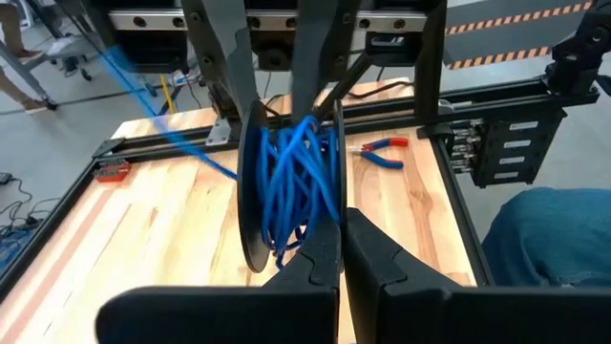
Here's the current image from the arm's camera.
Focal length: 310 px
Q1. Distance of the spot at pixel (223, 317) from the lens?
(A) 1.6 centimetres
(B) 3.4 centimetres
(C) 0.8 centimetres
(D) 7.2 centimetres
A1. B

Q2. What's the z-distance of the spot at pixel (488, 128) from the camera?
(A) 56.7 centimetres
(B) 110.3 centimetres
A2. A

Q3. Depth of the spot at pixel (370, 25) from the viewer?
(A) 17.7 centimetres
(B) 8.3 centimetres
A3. A

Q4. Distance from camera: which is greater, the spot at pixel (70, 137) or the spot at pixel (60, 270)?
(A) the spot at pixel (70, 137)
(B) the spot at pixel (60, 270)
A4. A

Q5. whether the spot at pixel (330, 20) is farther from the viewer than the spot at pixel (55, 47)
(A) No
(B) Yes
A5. A

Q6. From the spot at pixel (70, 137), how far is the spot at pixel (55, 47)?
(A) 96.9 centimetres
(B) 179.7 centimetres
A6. A

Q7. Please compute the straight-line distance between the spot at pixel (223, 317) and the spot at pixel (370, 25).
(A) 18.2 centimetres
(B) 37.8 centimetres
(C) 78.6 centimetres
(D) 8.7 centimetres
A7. A

